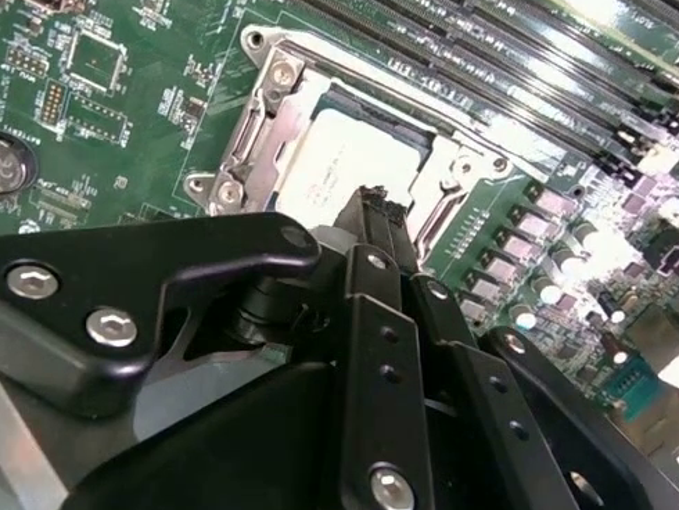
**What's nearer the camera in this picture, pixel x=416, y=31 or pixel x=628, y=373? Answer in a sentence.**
Of pixel x=416, y=31 and pixel x=628, y=373, the camera is closer to pixel x=416, y=31.

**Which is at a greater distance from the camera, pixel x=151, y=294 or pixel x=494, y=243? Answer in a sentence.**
In terms of distance to the camera, between pixel x=151, y=294 and pixel x=494, y=243 the larger belongs to pixel x=494, y=243.

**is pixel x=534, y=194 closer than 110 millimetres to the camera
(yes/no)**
no

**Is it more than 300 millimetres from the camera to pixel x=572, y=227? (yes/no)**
no

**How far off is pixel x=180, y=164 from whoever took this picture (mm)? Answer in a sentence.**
The distance from the camera to pixel x=180, y=164 comes out to 196 millimetres.

